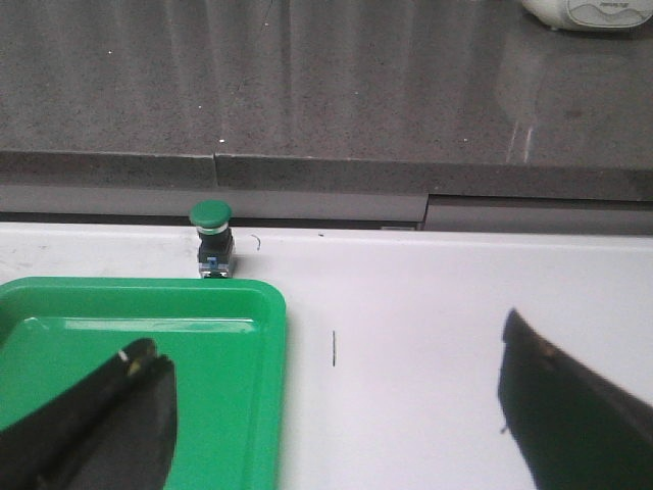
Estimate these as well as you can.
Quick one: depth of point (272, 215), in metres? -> 0.569
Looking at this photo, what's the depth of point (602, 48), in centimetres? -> 77.4
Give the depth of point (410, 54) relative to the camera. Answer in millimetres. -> 732
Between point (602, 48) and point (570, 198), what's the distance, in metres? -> 0.383
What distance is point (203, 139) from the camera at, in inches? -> 20.7
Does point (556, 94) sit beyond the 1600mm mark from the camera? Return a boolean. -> false
